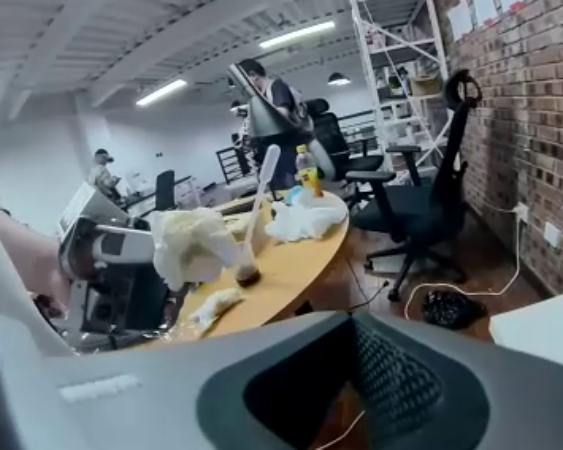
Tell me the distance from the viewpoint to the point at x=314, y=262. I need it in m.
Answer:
0.51 m
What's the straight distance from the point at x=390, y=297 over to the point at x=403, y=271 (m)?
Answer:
0.16 m
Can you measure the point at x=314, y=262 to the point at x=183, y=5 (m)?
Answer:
3.78 m
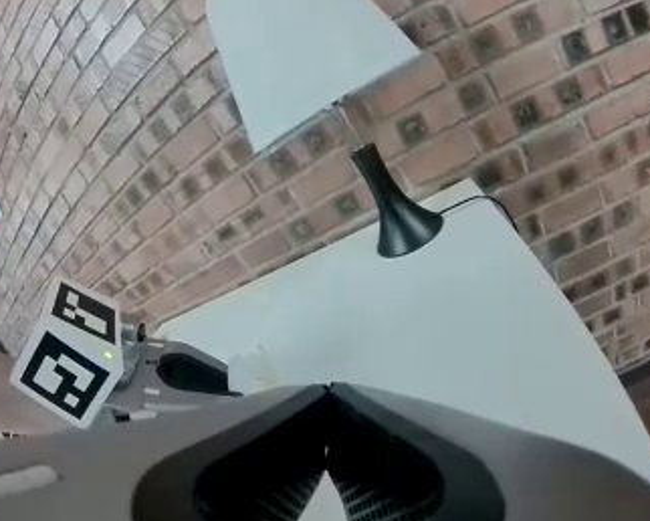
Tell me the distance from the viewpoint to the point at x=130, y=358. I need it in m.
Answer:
0.22 m
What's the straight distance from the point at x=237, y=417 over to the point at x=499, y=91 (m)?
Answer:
0.48 m
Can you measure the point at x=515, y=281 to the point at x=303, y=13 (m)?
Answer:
0.29 m
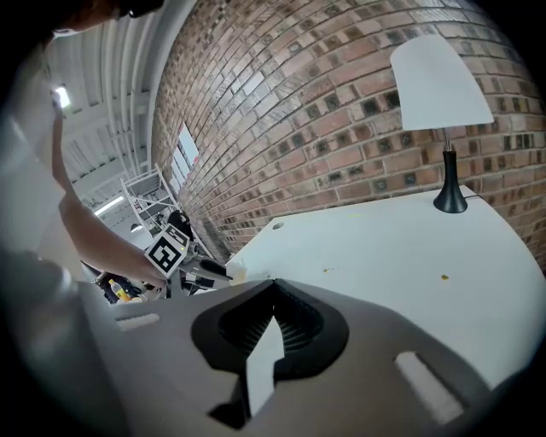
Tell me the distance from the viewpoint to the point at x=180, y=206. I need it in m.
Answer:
1.80 m
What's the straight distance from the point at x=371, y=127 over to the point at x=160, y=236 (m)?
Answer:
0.57 m
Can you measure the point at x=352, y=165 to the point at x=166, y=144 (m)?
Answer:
1.71 m
